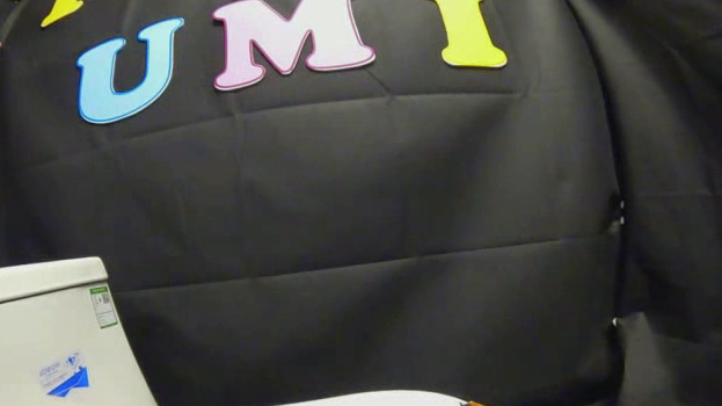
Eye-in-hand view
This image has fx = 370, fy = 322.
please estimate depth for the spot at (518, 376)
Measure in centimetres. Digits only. 73
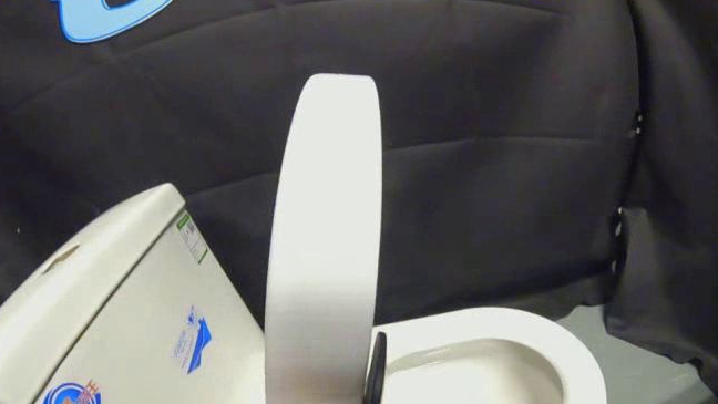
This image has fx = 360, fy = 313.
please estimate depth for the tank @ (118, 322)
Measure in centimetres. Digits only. 26
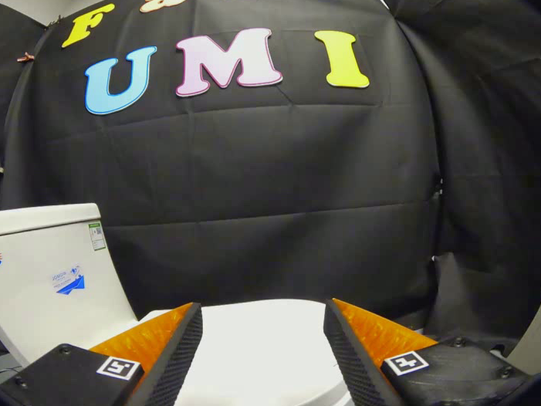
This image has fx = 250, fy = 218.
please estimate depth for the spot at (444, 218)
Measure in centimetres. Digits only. 77
